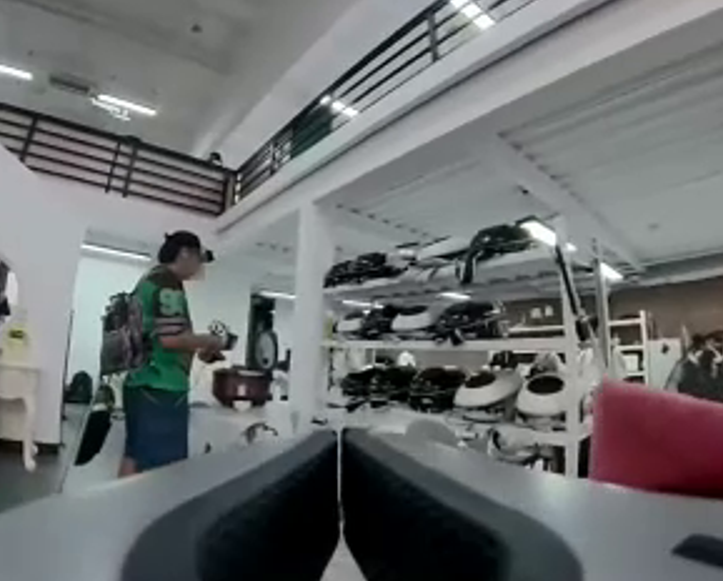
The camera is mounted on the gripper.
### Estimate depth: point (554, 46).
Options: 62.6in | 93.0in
62.6in

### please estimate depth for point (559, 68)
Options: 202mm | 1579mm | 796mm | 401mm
1579mm

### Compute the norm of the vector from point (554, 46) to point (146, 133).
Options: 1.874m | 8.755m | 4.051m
8.755m

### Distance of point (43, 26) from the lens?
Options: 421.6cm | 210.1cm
421.6cm

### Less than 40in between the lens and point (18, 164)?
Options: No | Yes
No

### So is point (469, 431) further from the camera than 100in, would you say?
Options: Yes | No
No

